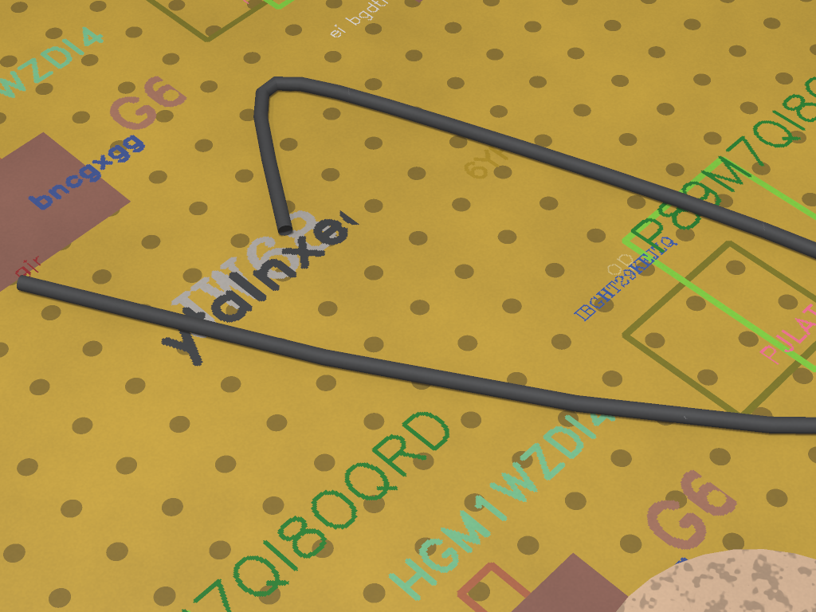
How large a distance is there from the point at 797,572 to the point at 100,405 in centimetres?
18.5

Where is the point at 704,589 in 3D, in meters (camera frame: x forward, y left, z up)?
(0.408, -0.072, -0.068)

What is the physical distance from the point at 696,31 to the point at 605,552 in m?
0.196

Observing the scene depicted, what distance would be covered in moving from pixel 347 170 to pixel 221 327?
71mm

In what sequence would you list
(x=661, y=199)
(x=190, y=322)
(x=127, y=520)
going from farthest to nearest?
(x=661, y=199)
(x=190, y=322)
(x=127, y=520)

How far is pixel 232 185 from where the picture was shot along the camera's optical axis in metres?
0.498

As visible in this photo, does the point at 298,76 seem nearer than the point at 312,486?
No

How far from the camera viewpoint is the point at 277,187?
0.491m

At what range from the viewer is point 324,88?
0.518 metres

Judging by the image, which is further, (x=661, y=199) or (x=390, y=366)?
(x=661, y=199)

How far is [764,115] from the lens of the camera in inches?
20.28

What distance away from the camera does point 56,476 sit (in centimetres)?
43.4

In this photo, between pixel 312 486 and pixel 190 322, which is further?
pixel 190 322

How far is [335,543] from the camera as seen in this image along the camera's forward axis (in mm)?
421

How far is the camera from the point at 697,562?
41.2 cm

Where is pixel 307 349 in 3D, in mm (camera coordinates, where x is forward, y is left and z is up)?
(454, 27, -12)

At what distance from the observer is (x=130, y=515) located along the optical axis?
1.399ft

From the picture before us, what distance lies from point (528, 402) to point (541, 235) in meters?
0.061

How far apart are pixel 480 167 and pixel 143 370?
0.119m

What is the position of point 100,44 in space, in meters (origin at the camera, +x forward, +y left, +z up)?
(0.537, 0.098, 0.083)

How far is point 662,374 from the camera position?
1.487 ft

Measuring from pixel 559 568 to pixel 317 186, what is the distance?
14.4cm

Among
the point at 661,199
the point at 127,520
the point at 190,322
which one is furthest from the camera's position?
the point at 661,199
